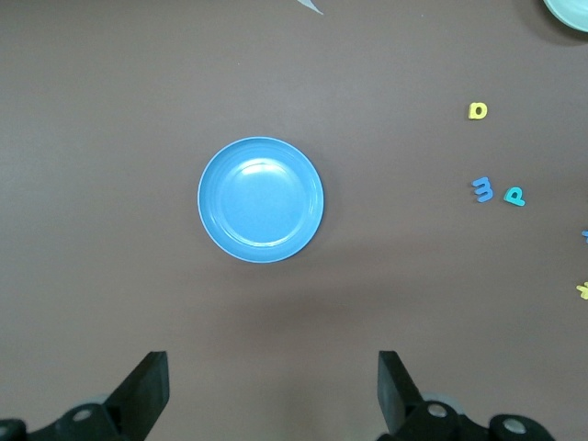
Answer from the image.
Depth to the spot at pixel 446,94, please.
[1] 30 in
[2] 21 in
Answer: 2
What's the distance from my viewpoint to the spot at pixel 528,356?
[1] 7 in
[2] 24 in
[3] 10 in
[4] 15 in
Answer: 2
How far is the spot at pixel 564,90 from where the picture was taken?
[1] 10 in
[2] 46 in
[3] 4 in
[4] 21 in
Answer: 4
